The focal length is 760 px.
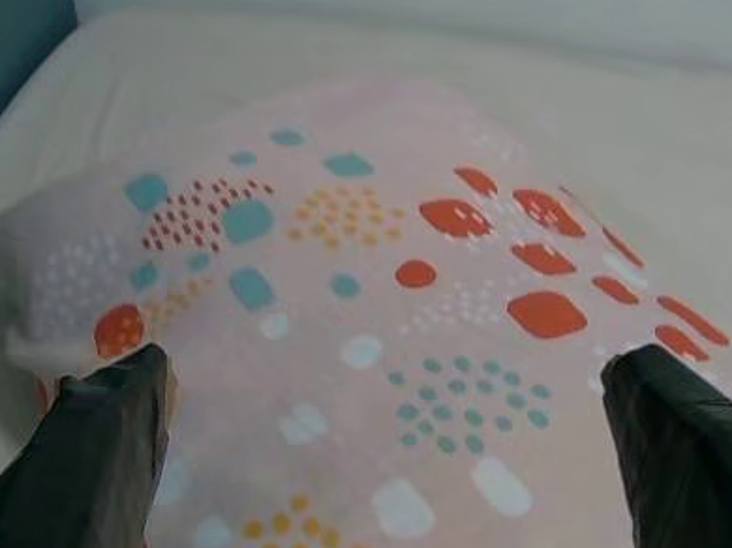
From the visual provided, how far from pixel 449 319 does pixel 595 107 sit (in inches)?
22.43

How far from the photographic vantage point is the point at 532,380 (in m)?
0.315

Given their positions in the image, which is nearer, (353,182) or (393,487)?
(393,487)

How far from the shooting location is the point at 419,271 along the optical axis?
1.192 feet

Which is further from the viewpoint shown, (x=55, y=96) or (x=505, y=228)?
(x=55, y=96)

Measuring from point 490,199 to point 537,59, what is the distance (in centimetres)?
53.3

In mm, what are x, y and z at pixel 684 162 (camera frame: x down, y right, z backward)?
(-112, 318, -785)

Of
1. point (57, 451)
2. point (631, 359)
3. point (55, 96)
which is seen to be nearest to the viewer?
point (57, 451)

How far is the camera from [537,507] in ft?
0.900

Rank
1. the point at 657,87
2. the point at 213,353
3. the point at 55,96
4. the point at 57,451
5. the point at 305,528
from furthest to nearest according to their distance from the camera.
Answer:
the point at 657,87
the point at 55,96
the point at 213,353
the point at 305,528
the point at 57,451

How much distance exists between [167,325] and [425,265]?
0.413 ft

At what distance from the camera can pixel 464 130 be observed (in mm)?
488

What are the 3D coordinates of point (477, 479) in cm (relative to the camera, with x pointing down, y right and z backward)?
(7.6, 4.1, -28.2)

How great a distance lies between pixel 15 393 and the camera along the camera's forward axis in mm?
482

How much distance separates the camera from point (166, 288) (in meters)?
0.373

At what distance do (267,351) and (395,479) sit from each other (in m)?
0.085

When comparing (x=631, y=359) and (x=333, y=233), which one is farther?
(x=333, y=233)

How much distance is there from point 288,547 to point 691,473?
218mm

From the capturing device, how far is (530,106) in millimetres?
815

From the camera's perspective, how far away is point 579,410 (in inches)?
11.99

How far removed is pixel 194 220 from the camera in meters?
0.398

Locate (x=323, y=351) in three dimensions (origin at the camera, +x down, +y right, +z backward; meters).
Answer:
(0.034, -0.019, -0.331)

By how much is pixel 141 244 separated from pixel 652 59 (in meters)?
0.749
